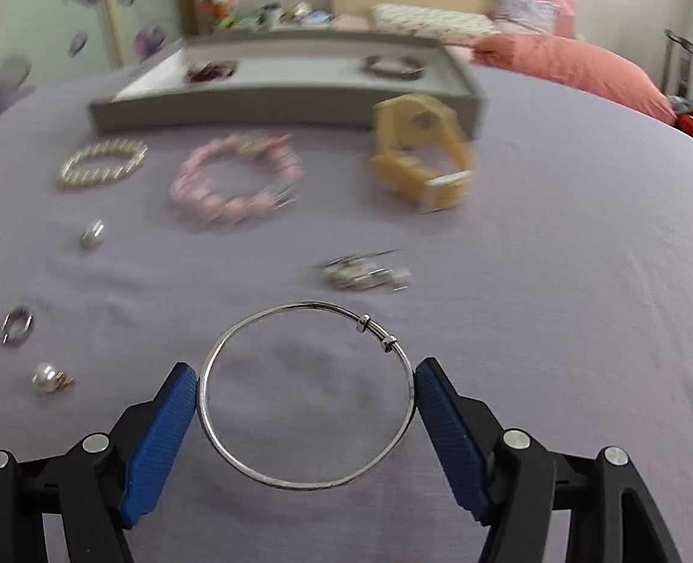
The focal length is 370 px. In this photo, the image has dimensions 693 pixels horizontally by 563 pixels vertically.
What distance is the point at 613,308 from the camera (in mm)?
160

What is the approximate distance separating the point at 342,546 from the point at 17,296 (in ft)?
0.668

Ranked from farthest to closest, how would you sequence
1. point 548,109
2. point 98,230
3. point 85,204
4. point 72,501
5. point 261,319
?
point 548,109
point 85,204
point 98,230
point 261,319
point 72,501

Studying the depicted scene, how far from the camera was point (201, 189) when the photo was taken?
0.199m

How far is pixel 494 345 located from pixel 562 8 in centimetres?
248.2

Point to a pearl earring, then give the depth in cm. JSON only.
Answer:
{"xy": [49, 380], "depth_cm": 11.5}

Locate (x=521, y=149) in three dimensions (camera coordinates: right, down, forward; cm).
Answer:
(13.9, -10.0, 25.6)

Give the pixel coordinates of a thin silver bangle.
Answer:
(305, 398)

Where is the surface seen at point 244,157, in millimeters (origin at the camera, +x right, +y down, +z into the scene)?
(-66, -82, 230)

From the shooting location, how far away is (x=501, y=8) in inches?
60.43

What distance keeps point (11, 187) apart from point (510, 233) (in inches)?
15.16

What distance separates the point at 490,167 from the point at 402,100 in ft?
0.248

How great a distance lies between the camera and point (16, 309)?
143 mm

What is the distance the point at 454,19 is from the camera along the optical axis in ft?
4.942

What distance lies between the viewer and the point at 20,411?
4.30 inches

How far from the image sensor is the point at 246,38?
37.4 centimetres

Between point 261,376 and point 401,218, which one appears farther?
point 401,218

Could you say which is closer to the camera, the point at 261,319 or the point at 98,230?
the point at 261,319

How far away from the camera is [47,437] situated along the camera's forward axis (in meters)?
0.106
